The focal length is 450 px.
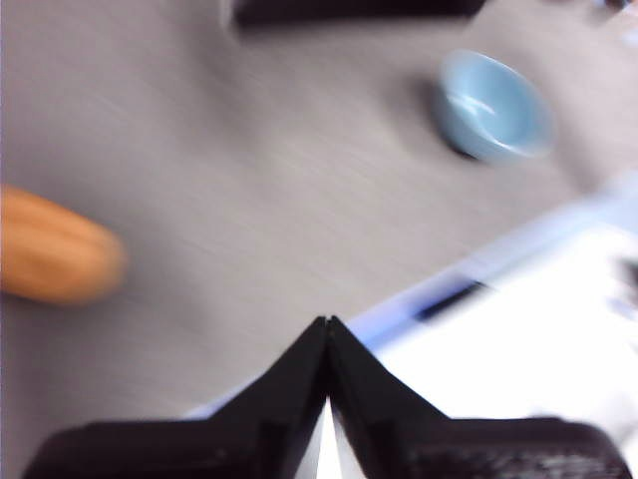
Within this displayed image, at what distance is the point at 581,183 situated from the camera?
57.0cm

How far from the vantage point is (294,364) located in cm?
10.0

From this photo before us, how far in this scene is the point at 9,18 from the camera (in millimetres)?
365

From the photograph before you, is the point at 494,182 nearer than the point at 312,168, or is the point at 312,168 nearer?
the point at 312,168

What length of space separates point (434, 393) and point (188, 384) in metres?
0.200

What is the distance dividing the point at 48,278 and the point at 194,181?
138mm

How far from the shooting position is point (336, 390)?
4.12 inches

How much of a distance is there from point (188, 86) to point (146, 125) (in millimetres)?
58

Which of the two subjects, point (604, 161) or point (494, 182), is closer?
point (494, 182)

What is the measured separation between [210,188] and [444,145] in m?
0.268

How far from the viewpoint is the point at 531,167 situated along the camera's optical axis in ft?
1.797

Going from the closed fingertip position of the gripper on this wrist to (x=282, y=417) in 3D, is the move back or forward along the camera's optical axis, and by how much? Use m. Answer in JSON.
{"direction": "back", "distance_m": 0.045}

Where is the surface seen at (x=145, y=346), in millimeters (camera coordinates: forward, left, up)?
(316, 126, -74)

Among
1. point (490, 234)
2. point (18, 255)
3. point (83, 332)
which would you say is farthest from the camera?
point (490, 234)

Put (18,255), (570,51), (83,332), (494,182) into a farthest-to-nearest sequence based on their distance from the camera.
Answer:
(570,51) → (494,182) → (83,332) → (18,255)

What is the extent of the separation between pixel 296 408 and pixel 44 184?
0.327m

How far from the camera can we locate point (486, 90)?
21.04 inches

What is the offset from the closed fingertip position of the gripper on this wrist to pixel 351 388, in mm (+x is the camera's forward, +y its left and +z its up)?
(-34, -4, 0)

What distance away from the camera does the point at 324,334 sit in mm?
117

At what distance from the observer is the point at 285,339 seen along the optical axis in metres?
0.353

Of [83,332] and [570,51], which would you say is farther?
[570,51]

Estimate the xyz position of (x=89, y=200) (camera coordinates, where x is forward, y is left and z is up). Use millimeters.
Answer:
(338, 176, 30)

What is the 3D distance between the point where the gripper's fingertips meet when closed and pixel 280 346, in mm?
235

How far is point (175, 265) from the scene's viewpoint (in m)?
0.343

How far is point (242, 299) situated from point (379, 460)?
297 millimetres

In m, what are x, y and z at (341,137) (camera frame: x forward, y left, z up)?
(0.451, -0.015, 0.103)

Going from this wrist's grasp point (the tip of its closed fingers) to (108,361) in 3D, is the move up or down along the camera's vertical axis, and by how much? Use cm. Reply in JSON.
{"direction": "down", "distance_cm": 5.2}
